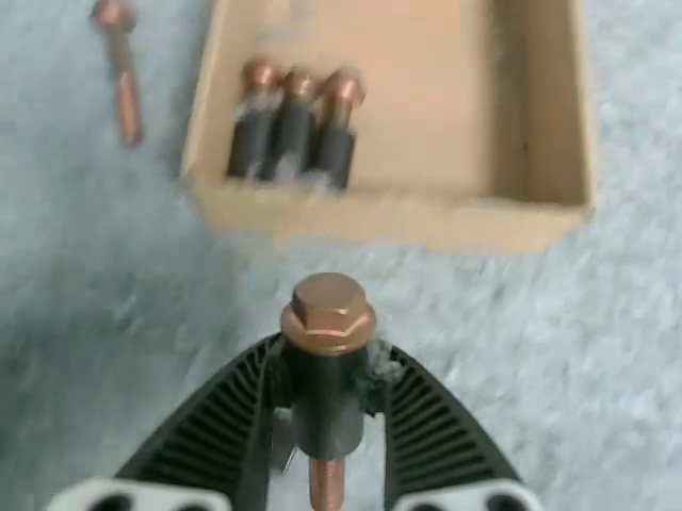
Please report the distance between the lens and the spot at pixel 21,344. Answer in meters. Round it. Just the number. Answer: 0.20
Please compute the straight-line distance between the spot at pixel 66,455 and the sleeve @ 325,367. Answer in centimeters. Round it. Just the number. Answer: 14
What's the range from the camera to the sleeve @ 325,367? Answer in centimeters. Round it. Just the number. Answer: 10
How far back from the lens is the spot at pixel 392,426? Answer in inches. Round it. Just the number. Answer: 4
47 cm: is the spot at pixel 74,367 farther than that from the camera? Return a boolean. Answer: false
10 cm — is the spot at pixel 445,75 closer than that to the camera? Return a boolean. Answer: false
